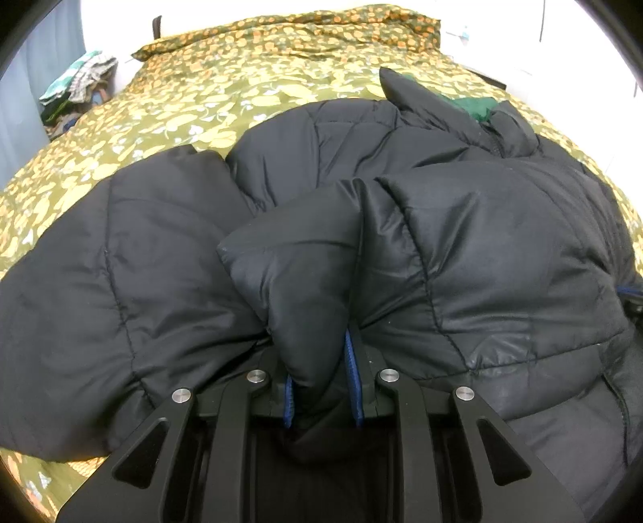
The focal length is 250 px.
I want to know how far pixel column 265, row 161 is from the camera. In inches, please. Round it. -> roughly 6 in
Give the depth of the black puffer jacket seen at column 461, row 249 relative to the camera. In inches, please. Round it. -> roughly 4 in
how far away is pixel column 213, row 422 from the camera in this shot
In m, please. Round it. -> roughly 0.06 m
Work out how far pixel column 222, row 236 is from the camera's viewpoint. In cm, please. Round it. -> roughly 12 cm
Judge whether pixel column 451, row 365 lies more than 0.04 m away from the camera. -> yes
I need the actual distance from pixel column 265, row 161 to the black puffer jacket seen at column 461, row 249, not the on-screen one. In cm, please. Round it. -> roughly 13 cm
